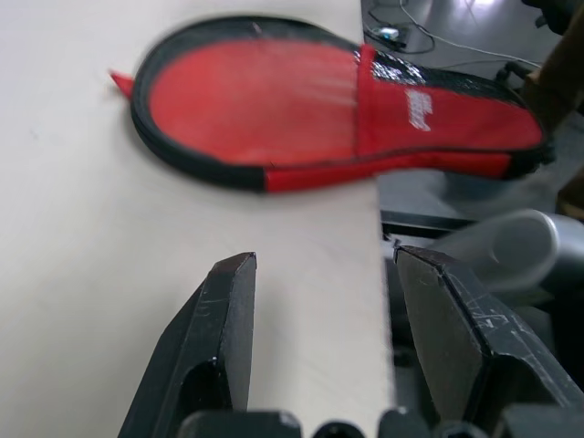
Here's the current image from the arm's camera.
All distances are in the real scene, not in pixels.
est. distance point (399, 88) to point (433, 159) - 0.066 meters.
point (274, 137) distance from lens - 0.220 meters.
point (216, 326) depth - 0.067 meters.
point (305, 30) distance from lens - 0.286 meters.
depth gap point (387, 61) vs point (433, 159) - 0.054 meters.
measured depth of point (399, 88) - 0.250 meters.
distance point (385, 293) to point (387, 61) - 0.187 meters.
